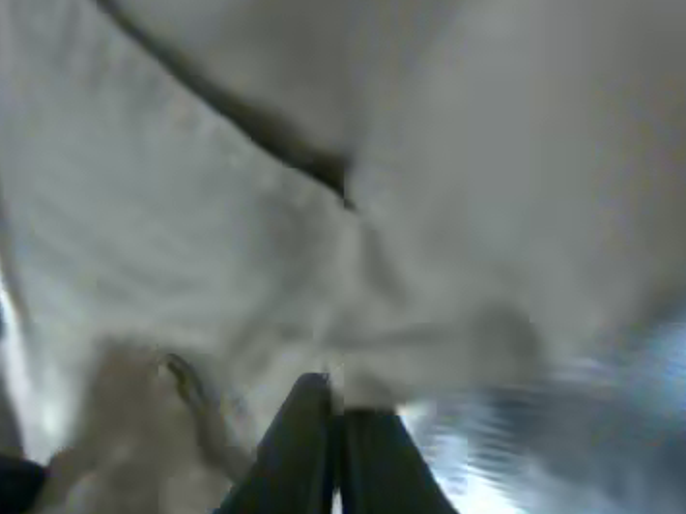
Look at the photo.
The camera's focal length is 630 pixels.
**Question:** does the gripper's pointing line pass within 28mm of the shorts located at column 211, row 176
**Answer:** no

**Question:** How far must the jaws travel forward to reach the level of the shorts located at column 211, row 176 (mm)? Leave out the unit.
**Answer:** 97

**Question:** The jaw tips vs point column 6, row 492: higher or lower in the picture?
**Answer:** higher

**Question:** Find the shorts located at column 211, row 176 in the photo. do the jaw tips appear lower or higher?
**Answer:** lower

